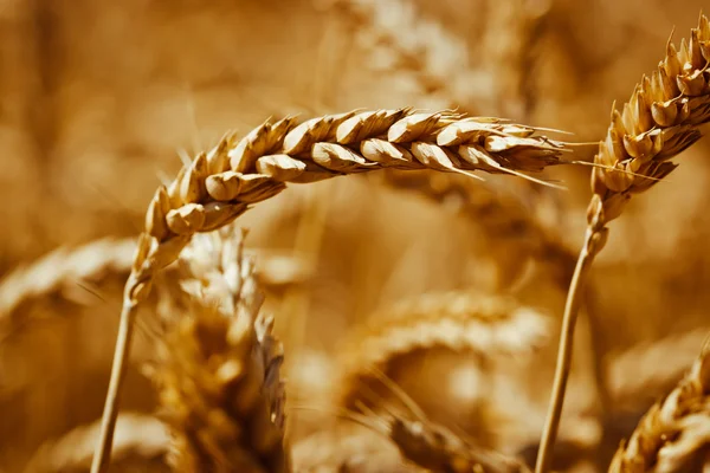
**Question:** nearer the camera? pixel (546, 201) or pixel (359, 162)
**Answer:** Out of pixel (546, 201) and pixel (359, 162), closest to the camera is pixel (359, 162).

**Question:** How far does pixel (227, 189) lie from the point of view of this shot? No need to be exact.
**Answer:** The distance from the camera to pixel (227, 189) is 19 cm.

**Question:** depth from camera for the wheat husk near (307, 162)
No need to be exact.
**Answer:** The range from the camera to the wheat husk near (307, 162) is 20 cm.

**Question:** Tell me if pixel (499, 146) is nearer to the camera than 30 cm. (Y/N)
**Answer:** Y.

